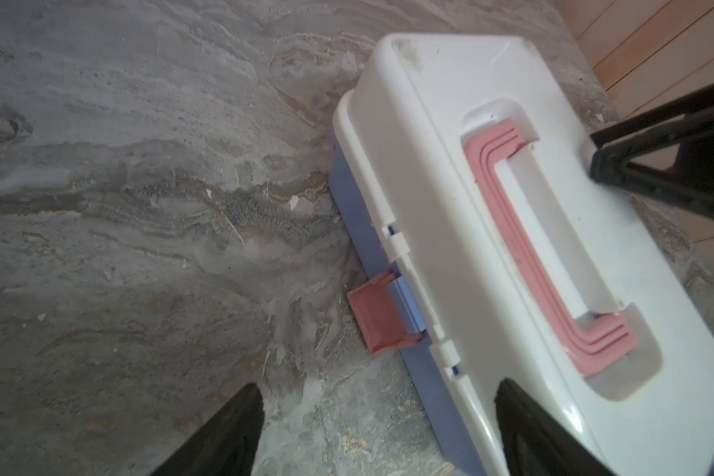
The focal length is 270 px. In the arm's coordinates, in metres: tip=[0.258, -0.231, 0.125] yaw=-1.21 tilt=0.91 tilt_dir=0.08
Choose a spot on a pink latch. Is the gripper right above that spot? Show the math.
Pink latch: pixel (377, 319)
Going straight down, the gripper lands at: (322, 379)
Offset right in the image ≈ 0.032 m
Offset up in the image ≈ 0.037 m
Image right, in the arm's axes = (cos(yaw), sin(yaw)) = (cos(-1.21), sin(-1.21)) = (0.353, -0.936)
Image up, in the arm's axes = (-sin(yaw), cos(yaw)) = (0.936, 0.353)
Move = offset right × image right + offset up × image up = 0.032 × (0.353, -0.936) + 0.037 × (0.936, 0.353) = (0.046, -0.017) m
Goal = tip + move = (0.258, -0.231) + (0.046, -0.017) = (0.304, -0.248) m
Length of the move = √(0.046² + (-0.017)²) = 0.049 m
Lined up (within 0.02 m)? 0.049 ≥ 0.02, so no
